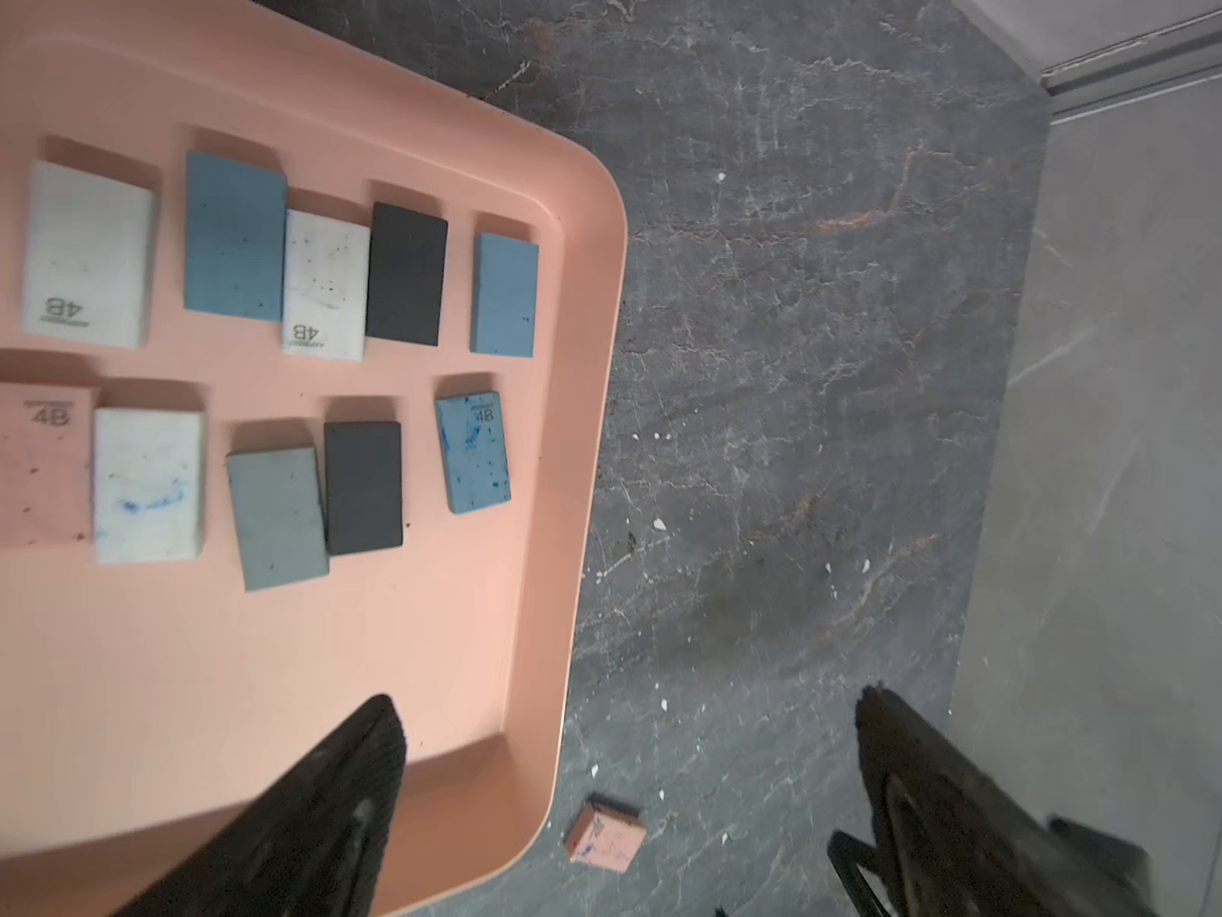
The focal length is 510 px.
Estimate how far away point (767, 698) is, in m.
0.347
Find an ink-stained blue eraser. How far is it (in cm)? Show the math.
Pixel: (473, 454)
Edge pixels: (466, 395), (482, 508)
Apparent size = sqrt((482 - 466)^2 + (508 - 395)^2) = 114 px
Real size ≈ 4.3 cm
Distance from the camera = focal length * real size / apparent size = 510 * 4.3 / 114 = 19.2 cm
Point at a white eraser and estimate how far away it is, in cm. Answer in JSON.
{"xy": [87, 253], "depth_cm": 14.1}
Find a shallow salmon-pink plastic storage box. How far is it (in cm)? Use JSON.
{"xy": [257, 675], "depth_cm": 18.5}
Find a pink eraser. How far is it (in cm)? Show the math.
Pixel: (27, 464)
Edge pixels: (26, 546), (30, 385)
Apparent size = sqrt((30 - 26)^2 + (546 - 385)^2) = 161 px
Real size ≈ 4.3 cm
Distance from the camera = focal length * real size / apparent size = 510 * 4.3 / 161 = 13.6 cm
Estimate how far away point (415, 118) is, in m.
0.172
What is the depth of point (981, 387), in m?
0.443
